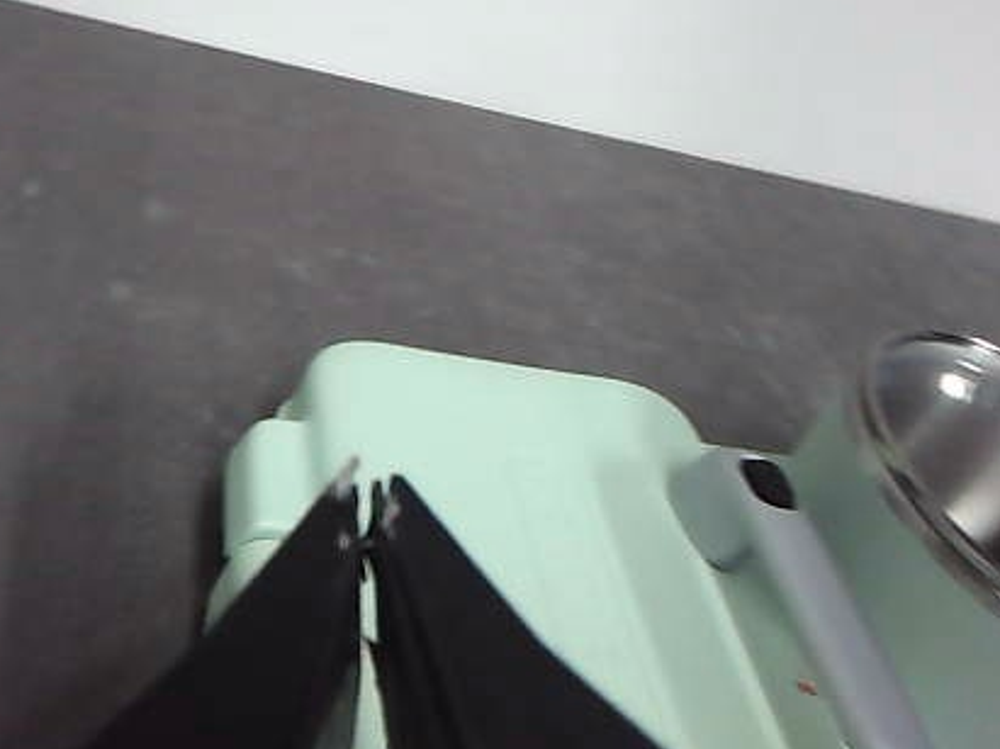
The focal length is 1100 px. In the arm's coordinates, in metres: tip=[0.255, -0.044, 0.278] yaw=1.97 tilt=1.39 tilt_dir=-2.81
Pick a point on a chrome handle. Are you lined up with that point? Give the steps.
Chrome handle: at (731, 497)
Where the gripper would land if lowered vertically: below the image
Error right in the image ≈ 0.167 m
Error up in the image ≈ 0.172 m
Image right, in the arm's axes = (cos(yaw), sin(yaw)) = (cos(1.97), sin(1.97)) = (-0.389, 0.921)
Image up, in the arm's axes = (-sin(yaw), cos(yaw)) = (-0.921, -0.389)
Move = error right * image right + error up * image up = 0.167 * (-0.389, 0.921) + 0.172 * (-0.921, -0.389) = (-0.223, 0.087) m
New position = tip + move = (0.255, -0.044) + (-0.223, 0.087) = (0.032, 0.043) m
Distance to move = sqrt((-0.223)^2 + 0.087^2) = 0.239 m
Lined up (within 0.02 m)? 0.239 >= 0.02, so no
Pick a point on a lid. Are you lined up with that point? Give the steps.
Lid: at (969, 424)
Where the gripper would land if lowered vertically: below the image
Error right in the image ≈ 0.286 m
Error up in the image ≈ 0.239 m
Image right, in the arm's axes = (cos(yaw), sin(yaw)) = (cos(1.97), sin(1.97)) = (-0.389, 0.921)
Image up, in the arm's axes = (-sin(yaw), cos(yaw)) = (-0.921, -0.389)
Move = error right * image right + error up * image up = 0.286 * (-0.389, 0.921) + 0.239 * (-0.921, -0.389) = (-0.331, 0.170) m
New position = tip + move = (0.255, -0.044) + (-0.331, 0.170) = (-0.076, 0.126) m
Distance to move = sqrt((-0.331)^2 + 0.170^2) = 0.372 m
Lined up (within 0.02 m)? 0.372 >= 0.02, so no
